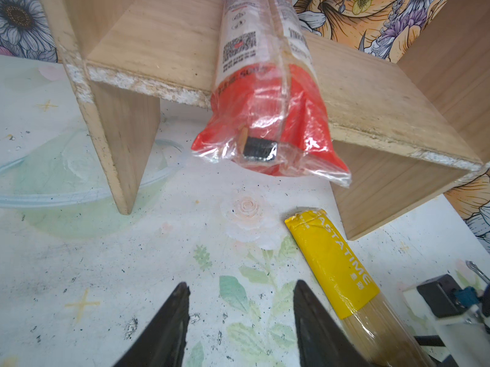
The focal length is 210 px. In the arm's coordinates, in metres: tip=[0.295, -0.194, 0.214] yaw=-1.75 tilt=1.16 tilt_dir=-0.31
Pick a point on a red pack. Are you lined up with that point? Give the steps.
Red pack: pixel (261, 104)
Where the gripper would land if lowered straight down: (192, 332)
Offset right in the image ≈ -0.003 m
Offset up in the image ≈ 0.069 m
Image right, in the arm's axes = (cos(yaw), sin(yaw)) = (cos(-1.75), sin(-1.75)) = (-0.178, -0.984)
Image up, in the arm's axes = (-sin(yaw), cos(yaw)) = (0.984, -0.178)
Move = offset right × image right + offset up × image up = -0.003 × (-0.178, -0.984) + 0.069 × (0.984, -0.178) = (0.068, -0.009) m
Goal = tip + move = (0.295, -0.194) + (0.068, -0.009) = (0.363, -0.203) m
Length of the move = √(0.068² + (-0.009)²) = 0.069 m
Lined up (within 0.02 m)? 0.069 ≥ 0.02, so no
